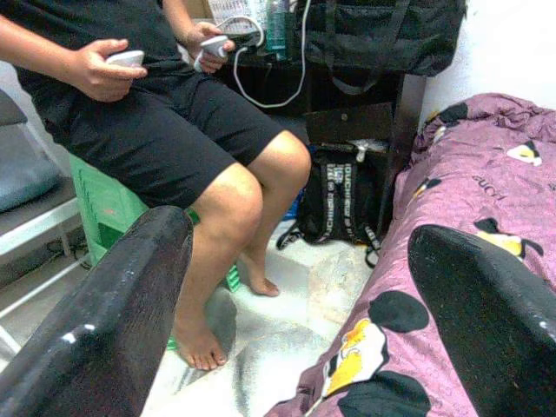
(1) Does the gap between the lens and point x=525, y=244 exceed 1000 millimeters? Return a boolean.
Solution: False
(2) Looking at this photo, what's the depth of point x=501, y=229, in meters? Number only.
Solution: 0.70
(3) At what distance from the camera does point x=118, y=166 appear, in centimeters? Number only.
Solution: 67
